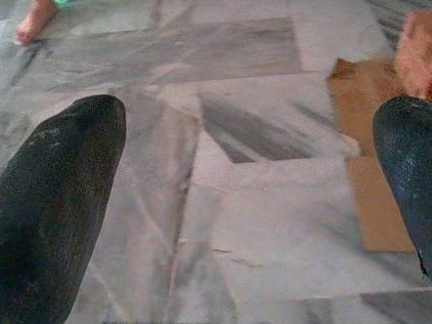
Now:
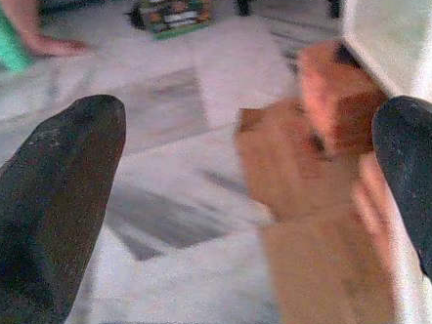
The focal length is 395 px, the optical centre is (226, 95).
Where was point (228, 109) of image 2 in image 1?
[321, 58]
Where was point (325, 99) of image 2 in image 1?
[428, 58]
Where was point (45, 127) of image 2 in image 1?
on the gripper
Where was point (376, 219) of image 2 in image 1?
out of view
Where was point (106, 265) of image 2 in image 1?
[204, 161]
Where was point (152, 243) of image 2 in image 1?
[247, 152]
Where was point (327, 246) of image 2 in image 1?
hidden
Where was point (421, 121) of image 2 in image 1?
on the gripper
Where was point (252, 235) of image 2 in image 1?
[339, 162]
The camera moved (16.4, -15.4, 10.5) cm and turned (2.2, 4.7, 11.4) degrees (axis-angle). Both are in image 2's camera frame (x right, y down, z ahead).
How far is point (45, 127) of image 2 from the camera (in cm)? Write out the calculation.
In image 1: it moves with the camera, so can't triangulate
Depth by eye ~ 7.5 cm
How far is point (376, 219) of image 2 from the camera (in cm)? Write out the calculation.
In image 1: out of view, so can't triangulate
Depth by eye ~ 70.9 cm
